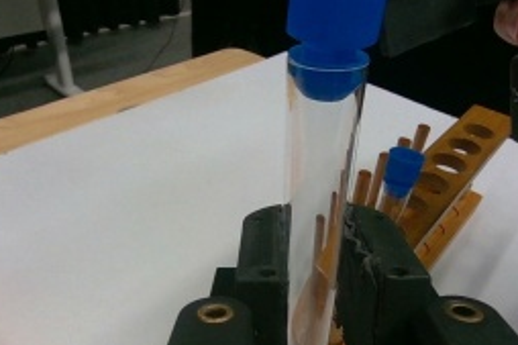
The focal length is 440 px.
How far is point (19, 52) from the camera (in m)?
2.016
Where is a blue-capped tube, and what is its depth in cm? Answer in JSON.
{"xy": [335, 9], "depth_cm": 6.0}
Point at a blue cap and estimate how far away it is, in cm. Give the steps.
Location: (404, 164)
Edges: (396, 196), (408, 149)
Apparent size = sqrt((408 - 396)^2 + (196 - 149)^2) = 49 px
Actual size: about 2.2 cm
Distance from the camera = focal length * actual size / apparent size = 440 * 2.2 / 49 = 19.8 cm
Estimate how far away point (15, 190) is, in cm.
34.7
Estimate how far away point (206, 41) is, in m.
1.509
